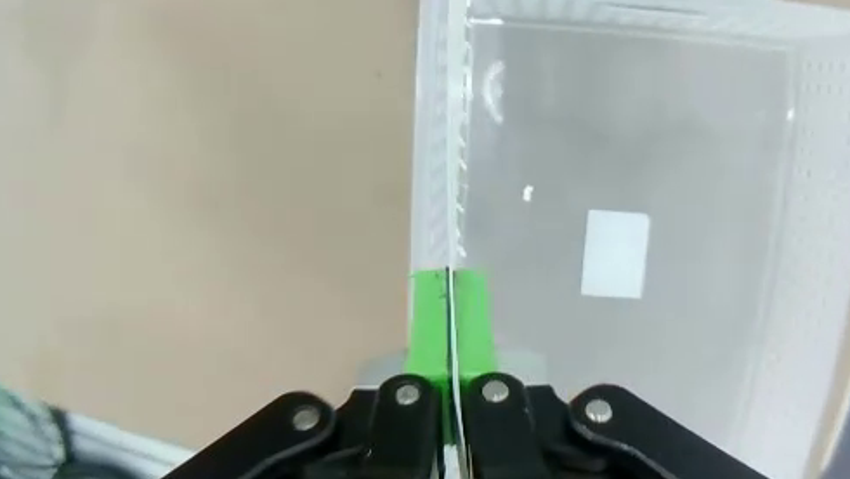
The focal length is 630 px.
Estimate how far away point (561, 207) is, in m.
0.35
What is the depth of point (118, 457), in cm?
55.3
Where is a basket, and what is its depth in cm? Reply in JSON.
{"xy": [821, 170], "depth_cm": 30.1}
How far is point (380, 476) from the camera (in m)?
0.08
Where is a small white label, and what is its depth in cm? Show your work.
Location: (613, 252)
Edge pixels: (611, 298), (619, 211)
Size in the image = sqrt((619 - 611)**2 + (298 - 211)**2) = 87 px
Real size ~ 5.1 cm
Depth = focal length * real size / size in the image = 630 * 5.1 / 87 = 36.9 cm
